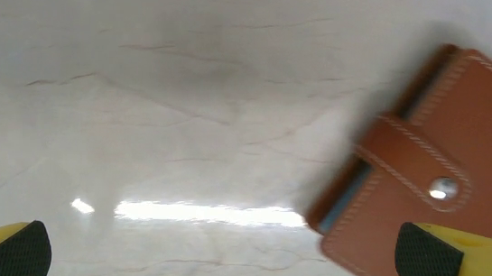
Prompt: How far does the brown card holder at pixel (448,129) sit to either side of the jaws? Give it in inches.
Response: right by 3.7

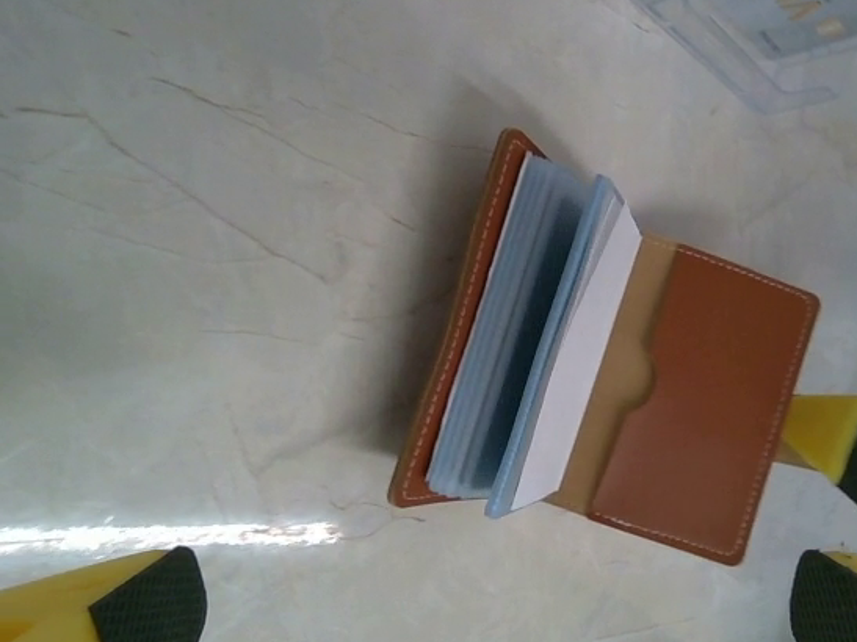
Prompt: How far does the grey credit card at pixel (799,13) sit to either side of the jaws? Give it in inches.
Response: right by 4.5

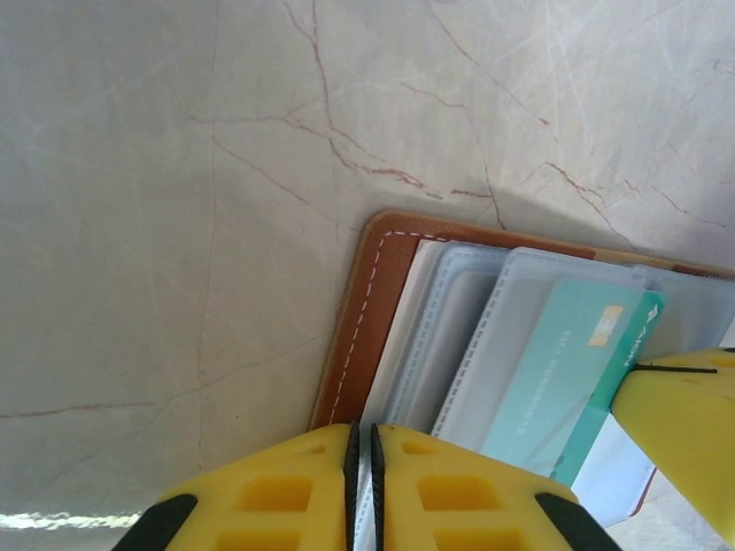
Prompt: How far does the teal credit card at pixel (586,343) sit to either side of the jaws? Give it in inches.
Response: right by 2.1

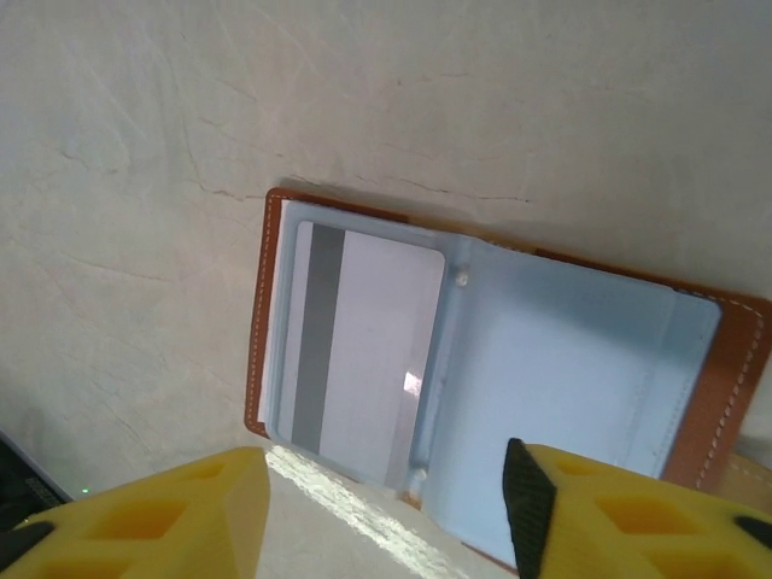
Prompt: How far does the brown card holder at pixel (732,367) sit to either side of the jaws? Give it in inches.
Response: right by 3.3

